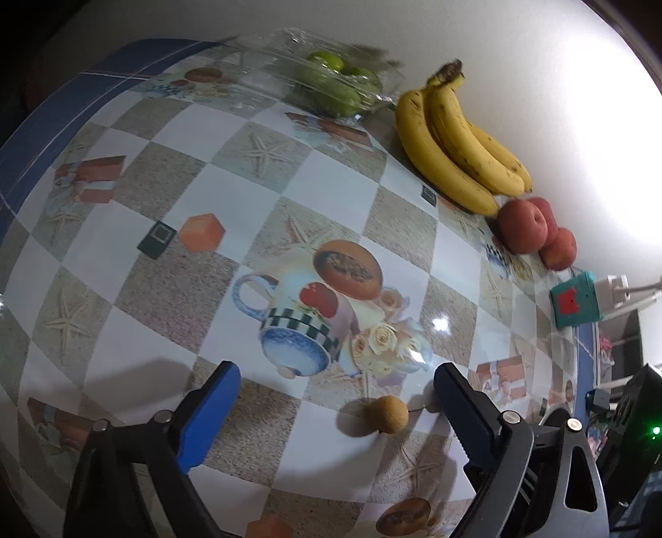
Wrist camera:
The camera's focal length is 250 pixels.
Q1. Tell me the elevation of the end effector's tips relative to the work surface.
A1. 0.025 m

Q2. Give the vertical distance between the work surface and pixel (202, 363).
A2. 0.000 m

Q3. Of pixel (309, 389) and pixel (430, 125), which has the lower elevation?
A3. pixel (309, 389)

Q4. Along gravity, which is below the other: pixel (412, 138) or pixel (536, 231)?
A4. pixel (412, 138)

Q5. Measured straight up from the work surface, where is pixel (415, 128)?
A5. 0.035 m

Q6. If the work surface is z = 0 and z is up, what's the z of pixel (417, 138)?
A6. 0.030 m

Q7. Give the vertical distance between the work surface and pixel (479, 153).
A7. 0.059 m

